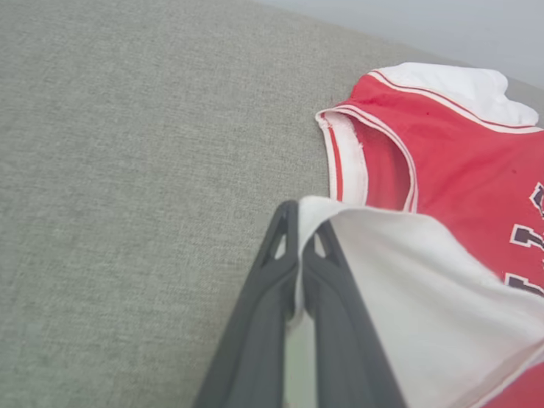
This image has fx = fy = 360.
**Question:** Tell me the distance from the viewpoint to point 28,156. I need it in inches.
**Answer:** 8.0

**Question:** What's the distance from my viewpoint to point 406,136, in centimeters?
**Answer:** 25.1

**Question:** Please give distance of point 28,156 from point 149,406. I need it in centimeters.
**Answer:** 14.3

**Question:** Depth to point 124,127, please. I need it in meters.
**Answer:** 0.224

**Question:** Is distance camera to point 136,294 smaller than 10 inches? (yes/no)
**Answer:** Yes.

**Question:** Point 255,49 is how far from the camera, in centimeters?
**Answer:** 29.9

